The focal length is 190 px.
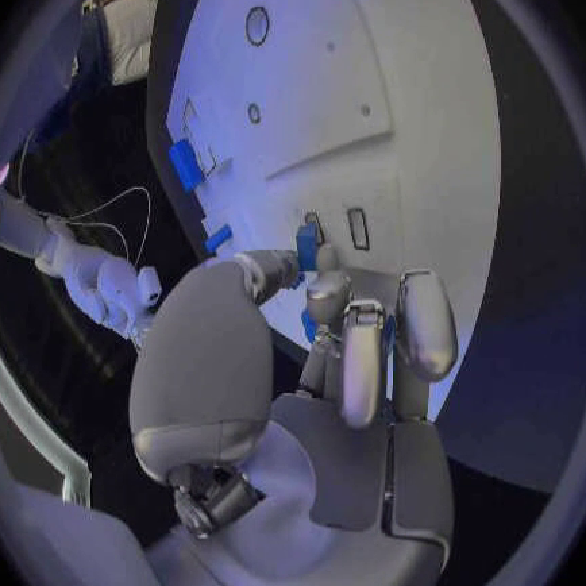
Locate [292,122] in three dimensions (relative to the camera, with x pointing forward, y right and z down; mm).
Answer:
(94, 0, -85)

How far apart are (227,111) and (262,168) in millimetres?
54

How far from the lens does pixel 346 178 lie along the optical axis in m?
0.097

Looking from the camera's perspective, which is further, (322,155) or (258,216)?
(258,216)

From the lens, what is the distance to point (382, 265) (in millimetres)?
109

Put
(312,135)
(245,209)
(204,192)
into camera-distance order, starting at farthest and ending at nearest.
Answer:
(204,192) > (245,209) > (312,135)

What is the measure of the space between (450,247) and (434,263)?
14 millimetres

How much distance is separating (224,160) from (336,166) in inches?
4.83

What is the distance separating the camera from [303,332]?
0.935ft

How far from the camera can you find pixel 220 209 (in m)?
0.242

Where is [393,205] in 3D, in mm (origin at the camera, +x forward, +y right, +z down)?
(85, 54, -37)

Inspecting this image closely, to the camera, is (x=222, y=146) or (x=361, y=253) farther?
(x=222, y=146)

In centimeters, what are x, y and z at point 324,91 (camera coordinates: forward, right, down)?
(7.1, 1.7, -8.3)

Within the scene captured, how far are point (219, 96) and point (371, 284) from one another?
18.2cm

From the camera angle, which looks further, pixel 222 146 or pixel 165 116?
pixel 165 116

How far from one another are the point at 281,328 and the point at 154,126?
0.485 m

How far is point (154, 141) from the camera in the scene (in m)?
0.336

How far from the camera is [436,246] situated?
0.271 ft

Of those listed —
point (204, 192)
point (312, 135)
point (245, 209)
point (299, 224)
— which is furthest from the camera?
point (204, 192)

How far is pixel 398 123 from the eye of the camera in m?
0.064

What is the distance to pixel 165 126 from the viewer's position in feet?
0.807

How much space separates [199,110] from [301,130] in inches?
5.17

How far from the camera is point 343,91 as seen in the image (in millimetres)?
66
